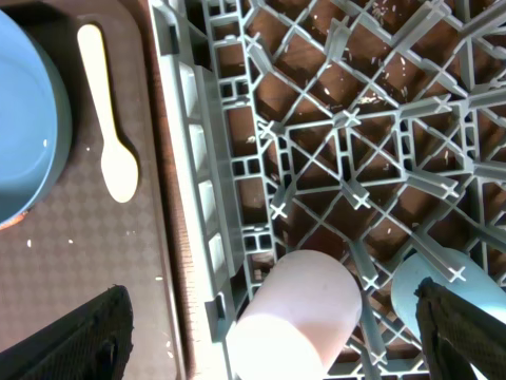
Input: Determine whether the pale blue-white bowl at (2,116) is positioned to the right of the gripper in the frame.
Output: no
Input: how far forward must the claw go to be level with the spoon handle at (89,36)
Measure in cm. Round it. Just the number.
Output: 26
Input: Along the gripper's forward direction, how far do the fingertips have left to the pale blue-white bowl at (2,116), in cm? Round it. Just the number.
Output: 25
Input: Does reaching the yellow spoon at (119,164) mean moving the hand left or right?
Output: left
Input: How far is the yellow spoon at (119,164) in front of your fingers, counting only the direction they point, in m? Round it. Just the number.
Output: 0.23
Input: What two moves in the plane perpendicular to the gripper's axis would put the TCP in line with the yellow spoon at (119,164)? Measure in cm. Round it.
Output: left 14, down 4
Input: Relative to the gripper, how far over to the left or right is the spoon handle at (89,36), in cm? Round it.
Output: left 16
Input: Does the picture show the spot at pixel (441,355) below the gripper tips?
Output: yes
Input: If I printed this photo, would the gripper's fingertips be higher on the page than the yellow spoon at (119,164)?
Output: no
